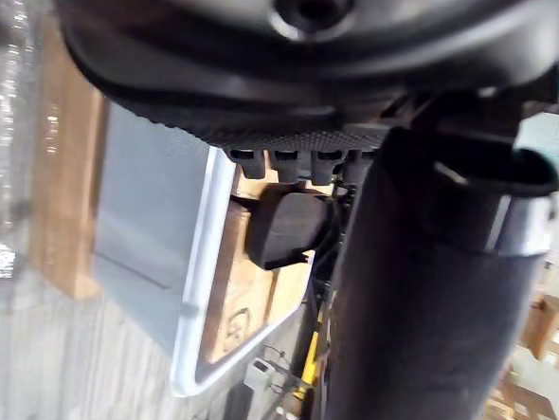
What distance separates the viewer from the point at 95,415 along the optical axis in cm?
97.9

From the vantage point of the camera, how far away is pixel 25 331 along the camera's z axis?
728mm

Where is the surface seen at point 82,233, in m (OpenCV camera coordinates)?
(-0.378, 0.047, 0.577)

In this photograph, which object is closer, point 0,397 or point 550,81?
point 550,81

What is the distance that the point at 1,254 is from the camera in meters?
0.65

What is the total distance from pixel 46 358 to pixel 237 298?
66.3cm

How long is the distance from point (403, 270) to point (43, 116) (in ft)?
2.48

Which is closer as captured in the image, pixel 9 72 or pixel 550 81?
pixel 550 81

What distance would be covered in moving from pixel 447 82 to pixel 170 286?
0.44 meters

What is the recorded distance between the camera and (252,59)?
0.04 meters

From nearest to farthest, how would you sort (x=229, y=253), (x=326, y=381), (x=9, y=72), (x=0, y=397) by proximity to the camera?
(x=326, y=381)
(x=229, y=253)
(x=9, y=72)
(x=0, y=397)

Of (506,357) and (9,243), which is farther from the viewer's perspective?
(9,243)

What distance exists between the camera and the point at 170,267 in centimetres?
42.1

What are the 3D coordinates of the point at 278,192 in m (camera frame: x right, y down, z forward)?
(-0.002, -0.027, 0.467)

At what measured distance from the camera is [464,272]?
4.0 centimetres

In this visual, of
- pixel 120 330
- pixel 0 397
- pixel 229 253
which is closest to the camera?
pixel 229 253

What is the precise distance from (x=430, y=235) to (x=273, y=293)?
24.37 inches

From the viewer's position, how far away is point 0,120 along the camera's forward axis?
0.59 meters

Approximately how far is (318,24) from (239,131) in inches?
1.12

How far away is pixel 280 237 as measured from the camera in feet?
1.65

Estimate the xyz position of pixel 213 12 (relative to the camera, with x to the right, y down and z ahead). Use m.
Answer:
(-0.009, -0.027, 0.041)

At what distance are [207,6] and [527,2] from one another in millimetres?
41

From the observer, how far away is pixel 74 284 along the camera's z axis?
0.60 meters
